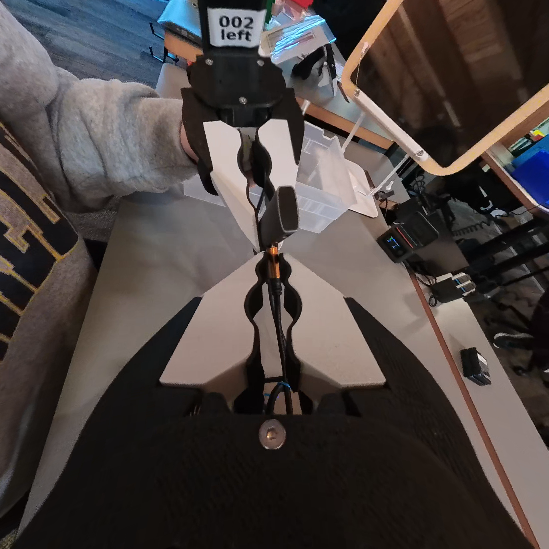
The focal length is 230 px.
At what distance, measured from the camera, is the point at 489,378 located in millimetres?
433

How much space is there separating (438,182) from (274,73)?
273.4 centimetres

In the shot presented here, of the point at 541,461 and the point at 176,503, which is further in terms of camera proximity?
the point at 541,461

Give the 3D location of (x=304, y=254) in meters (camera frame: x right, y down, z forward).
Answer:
(0.057, -0.038, 0.431)

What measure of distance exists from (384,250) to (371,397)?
53.7 centimetres

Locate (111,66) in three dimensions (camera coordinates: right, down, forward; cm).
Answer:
(-112.3, -143.5, 158.9)

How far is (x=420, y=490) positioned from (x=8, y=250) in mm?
277

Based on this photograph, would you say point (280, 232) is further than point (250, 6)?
No

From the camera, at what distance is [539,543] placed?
0.329 m

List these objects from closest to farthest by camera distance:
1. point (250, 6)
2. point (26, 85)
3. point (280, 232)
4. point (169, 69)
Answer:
point (280, 232), point (250, 6), point (26, 85), point (169, 69)

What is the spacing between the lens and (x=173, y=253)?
32.5 centimetres

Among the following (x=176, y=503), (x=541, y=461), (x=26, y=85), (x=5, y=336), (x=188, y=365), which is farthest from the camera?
(x=541, y=461)

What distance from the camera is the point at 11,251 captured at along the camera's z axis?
7.17 inches

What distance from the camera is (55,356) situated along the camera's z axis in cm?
23.0

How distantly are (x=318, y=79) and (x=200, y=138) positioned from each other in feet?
2.858

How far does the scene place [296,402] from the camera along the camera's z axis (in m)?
0.293

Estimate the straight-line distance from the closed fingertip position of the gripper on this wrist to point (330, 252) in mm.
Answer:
331

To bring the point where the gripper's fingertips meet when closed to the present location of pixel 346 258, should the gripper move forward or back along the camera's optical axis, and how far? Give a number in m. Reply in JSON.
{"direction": "forward", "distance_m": 0.318}

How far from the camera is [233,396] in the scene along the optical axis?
0.244ft

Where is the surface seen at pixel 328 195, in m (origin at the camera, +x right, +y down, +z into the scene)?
(0.090, -0.130, 0.379)

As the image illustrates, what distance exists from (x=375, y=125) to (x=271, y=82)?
32.78 inches

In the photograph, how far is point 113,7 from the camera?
1.994m

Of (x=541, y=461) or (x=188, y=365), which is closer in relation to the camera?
(x=188, y=365)

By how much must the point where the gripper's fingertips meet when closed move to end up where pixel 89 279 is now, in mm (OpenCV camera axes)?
(-219, 19, 119)

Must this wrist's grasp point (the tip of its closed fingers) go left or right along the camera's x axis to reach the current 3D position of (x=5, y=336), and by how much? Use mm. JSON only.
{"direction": "left", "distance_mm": 210}

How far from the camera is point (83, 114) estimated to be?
245mm

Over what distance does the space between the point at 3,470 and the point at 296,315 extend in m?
0.300
